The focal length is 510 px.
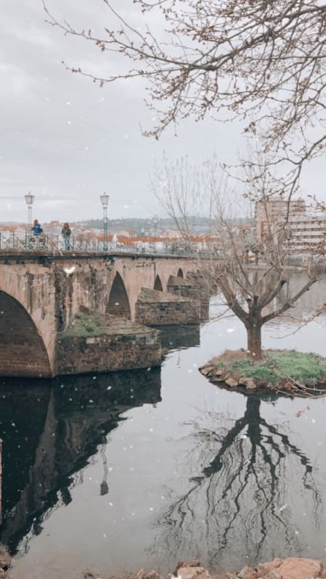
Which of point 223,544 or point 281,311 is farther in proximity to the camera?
point 281,311

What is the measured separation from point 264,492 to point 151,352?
923 cm

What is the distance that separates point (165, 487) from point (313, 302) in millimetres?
32316

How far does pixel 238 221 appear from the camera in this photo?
20612 mm

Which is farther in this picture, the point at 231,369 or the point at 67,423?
the point at 231,369

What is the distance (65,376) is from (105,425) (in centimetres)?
416

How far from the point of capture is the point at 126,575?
7290mm

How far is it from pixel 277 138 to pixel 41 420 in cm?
1139

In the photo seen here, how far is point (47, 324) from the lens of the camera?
1610cm

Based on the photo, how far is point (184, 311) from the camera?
29.9m

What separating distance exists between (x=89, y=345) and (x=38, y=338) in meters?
2.22

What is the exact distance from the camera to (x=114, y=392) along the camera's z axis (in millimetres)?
16279

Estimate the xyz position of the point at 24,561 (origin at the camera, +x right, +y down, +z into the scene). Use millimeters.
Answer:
(-2078, 4083, 7712)

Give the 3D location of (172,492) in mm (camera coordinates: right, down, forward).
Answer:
(176, 3897, 9873)

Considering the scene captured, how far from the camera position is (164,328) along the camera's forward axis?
94.4 ft

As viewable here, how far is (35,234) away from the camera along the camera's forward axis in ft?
47.1

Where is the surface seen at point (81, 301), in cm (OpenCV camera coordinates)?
(-294, 43, 1843)

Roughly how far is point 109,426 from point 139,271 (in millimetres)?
14747

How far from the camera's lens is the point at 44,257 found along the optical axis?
15276 millimetres

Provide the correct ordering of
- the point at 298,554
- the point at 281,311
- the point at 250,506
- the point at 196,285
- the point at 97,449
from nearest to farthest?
the point at 298,554
the point at 250,506
the point at 97,449
the point at 281,311
the point at 196,285

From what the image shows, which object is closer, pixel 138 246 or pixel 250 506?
pixel 250 506

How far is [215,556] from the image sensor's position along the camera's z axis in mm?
7845

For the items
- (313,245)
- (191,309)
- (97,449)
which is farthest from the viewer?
(191,309)
